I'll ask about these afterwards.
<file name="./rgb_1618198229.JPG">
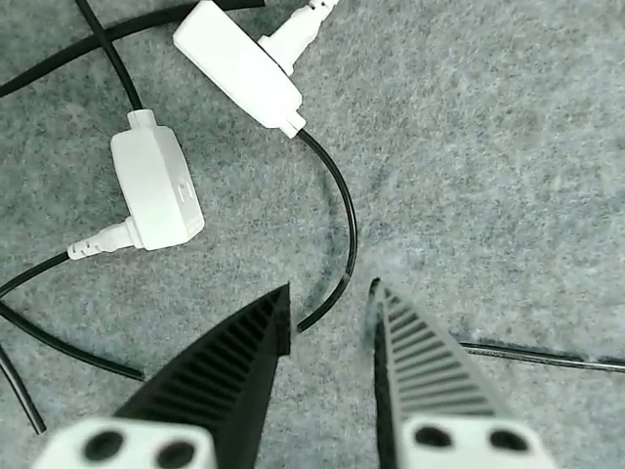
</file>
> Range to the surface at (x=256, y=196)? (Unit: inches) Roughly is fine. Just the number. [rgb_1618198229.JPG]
8
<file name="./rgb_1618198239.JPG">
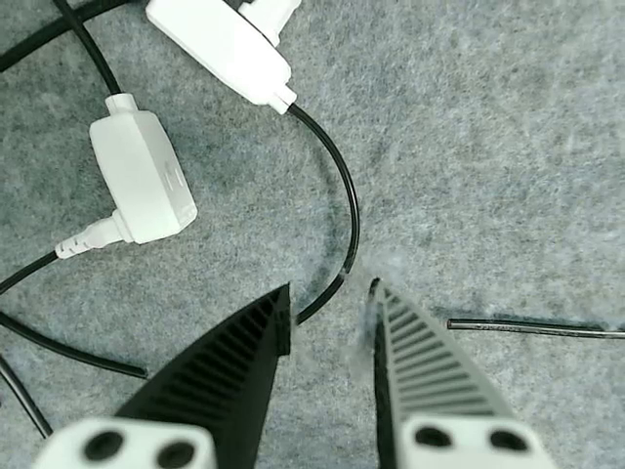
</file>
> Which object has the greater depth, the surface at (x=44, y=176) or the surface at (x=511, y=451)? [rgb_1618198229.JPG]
surface at (x=44, y=176)
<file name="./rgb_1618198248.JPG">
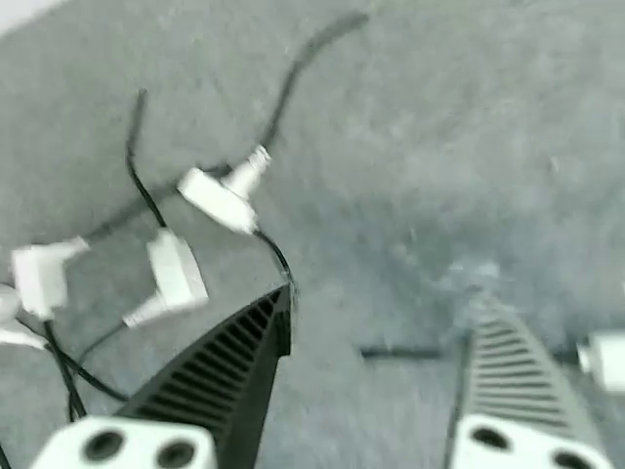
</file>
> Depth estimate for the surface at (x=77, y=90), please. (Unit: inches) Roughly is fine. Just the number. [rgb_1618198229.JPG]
8
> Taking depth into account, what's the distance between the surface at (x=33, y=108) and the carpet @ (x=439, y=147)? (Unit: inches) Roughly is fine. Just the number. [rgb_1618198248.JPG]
13
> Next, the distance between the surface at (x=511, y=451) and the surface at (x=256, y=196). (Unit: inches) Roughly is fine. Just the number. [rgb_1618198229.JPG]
6
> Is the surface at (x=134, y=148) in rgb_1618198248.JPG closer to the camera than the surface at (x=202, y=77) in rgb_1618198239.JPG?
No
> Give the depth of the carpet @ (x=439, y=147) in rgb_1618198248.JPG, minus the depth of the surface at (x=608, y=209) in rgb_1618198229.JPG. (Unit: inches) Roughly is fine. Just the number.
4
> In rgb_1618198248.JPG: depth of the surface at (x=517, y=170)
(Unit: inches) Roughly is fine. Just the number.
11
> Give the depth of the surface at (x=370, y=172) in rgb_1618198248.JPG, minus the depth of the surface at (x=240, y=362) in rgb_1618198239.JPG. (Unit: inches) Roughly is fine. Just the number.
8
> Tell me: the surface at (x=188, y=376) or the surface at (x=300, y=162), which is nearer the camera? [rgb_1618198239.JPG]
surface at (x=188, y=376)
